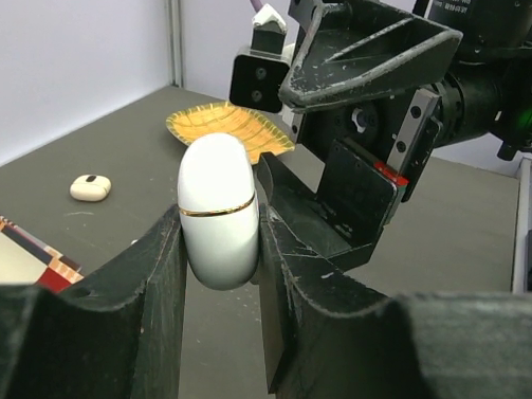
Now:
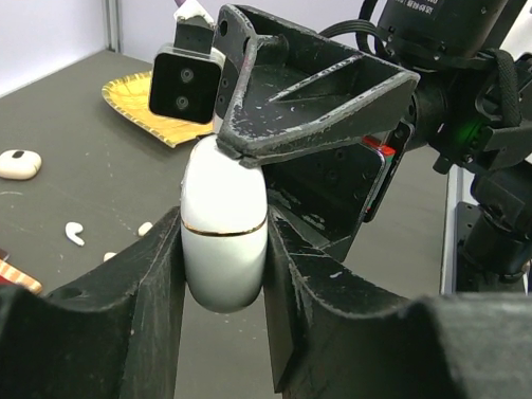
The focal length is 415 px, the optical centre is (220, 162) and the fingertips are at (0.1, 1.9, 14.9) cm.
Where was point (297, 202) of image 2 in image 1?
[333, 213]
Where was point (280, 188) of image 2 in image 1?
[321, 201]
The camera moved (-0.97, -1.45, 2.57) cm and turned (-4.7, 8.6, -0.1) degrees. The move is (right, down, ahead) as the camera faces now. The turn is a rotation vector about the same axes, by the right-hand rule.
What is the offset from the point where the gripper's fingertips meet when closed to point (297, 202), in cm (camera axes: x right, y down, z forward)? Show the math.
Same point in image 1: (333, 213)
Lens distortion: small
Corrected for the turn = (333, 213) rotated by (4.7, -8.6, 0.1) degrees = (268, 178)
Shift in x = 268 - 297 = -29 px
Pixels from centre = 268 - 220 = 48 px
Depth = (focal length × move right - pixels from centre × move ahead) / shift = (415 × (-0.97) - 48 × 2.57) / (-29) = (-402.55 - 123.36) / (-29) = -525.91 / (-29) = 18.1 cm
Right of the camera = (x - centre x) × depth / focal length = (297 - 220) × 18.1 / 415 = 3.4 cm
Down from the camera = (y - centre y) × depth / focal length = (202 - 162) × 18.1 / 415 = 1.7 cm
From the fingertips = (right, down, depth) - fingertips = (3.4, 1.7, 18.1) - (0.1, 1.9, 14.9) = (3.3, -0.2, 3.2) cm
Between the fingers? no
